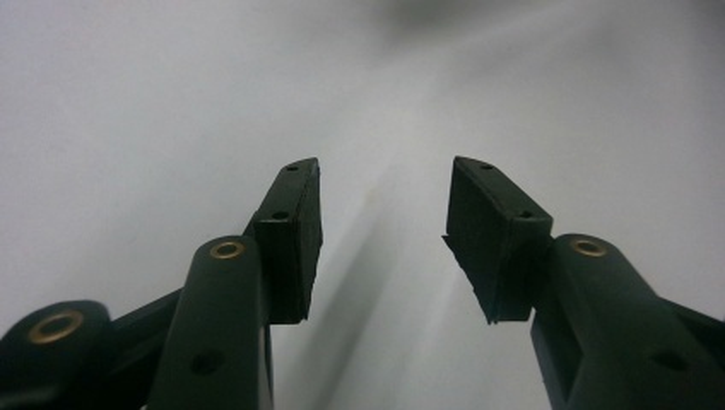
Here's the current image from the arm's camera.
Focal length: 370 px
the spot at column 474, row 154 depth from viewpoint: 17.7 centimetres
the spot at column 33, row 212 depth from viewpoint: 12.8 centimetres
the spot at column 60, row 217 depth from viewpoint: 12.9 centimetres
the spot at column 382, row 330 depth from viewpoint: 13.1 centimetres
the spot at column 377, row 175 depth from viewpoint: 16.1 centimetres
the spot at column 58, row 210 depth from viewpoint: 13.0 centimetres
